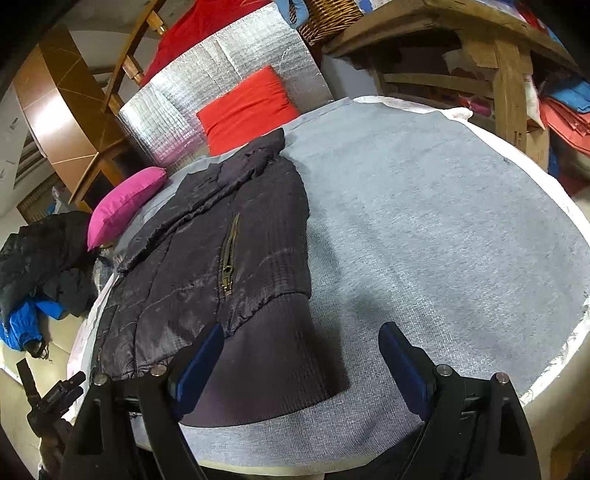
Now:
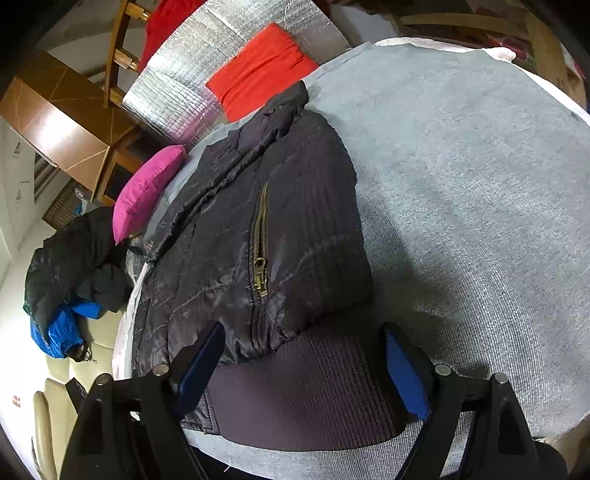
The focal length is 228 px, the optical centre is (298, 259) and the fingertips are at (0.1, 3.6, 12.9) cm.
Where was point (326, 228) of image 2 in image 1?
[280, 243]
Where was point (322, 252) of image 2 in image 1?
[276, 257]
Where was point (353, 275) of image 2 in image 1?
[296, 273]
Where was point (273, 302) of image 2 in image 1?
[236, 295]
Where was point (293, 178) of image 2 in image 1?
[261, 210]
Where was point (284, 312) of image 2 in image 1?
[244, 301]
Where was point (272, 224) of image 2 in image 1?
[240, 243]
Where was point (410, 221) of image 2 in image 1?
[342, 242]
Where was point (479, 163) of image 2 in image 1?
[405, 204]
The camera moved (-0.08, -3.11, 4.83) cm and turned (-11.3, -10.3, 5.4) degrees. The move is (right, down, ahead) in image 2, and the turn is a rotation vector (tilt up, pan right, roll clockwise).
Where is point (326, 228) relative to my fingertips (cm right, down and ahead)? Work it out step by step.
In image 1: (280, 243)
Lens distortion: small
With the camera's turn undone = (280, 243) rotated by (11.3, 10.3, -5.4) degrees = (318, 196)
Shift in y = 196 − 228 = -32 px
Pixels from centre = 196 − 259 = -63 px
Depth = (focal length × move down − pixels from centre × move ahead) / shift = (228 × (-3.11) − (-63) × 4.83) / (-32) = (-709.08 − (-304.29)) / (-32) = -404.79 / (-32) = 12.6 cm
Right of the camera = (x − centre x) × depth / focal length = (326 − 298) × 12.6 / 228 = 1.5 cm
Down from the camera = (y − centre y) × depth / focal length = (228 − 259) × 12.6 / 228 = -1.7 cm
From the fingertips = (right, down, depth) − fingertips = (1.5, -1.7, 12.6) − (0.1, 3.6, 12.9) = (1.4, -5.3, -0.3) cm
Would closing now pinch that exact spot? no
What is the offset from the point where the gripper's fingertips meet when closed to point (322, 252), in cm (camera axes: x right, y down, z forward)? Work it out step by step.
In image 1: (276, 257)
Lens distortion: small
With the camera's turn undone = (276, 257) rotated by (11.3, 10.3, -5.4) degrees = (315, 212)
Shift in y = 212 − 252 = -40 px
Pixels from centre = 212 − 259 = -47 px
Depth = (focal length × move down − pixels from centre × move ahead) / shift = (228 × (-3.11) − (-47) × 4.83) / (-40) = (-709.08 − (-227.01)) / (-40) = -482.07 / (-40) = 12.1 cm
Right of the camera = (x − centre x) × depth / focal length = (322 − 298) × 12.1 / 228 = 1.3 cm
Down from the camera = (y − centre y) × depth / focal length = (252 − 259) × 12.1 / 228 = -0.4 cm
From the fingertips = (right, down, depth) − fingertips = (1.3, -0.4, 12.1) − (0.1, 3.6, 12.9) = (1.2, -4.0, -0.8) cm
Would closing now pinch that exact spot? no
